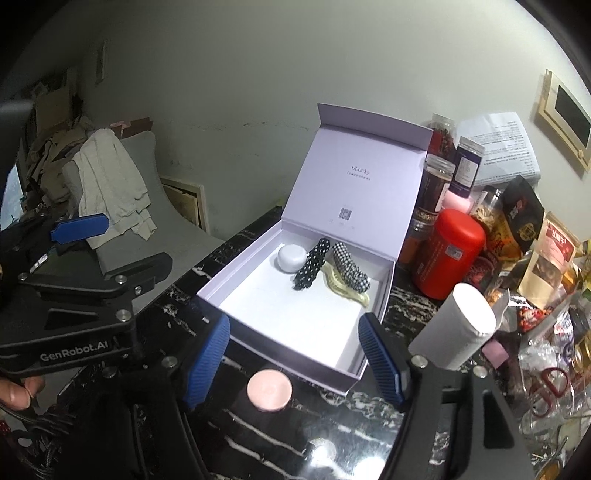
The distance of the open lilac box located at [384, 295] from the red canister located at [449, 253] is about 13.4 cm.
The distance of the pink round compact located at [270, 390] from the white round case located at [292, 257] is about 21.4 cm.
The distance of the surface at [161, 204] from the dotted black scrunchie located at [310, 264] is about 78.9 cm.
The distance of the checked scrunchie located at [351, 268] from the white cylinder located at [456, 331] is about 18.4 cm.
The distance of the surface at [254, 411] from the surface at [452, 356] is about 24.1 cm.
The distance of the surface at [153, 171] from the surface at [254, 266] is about 75.9 cm.
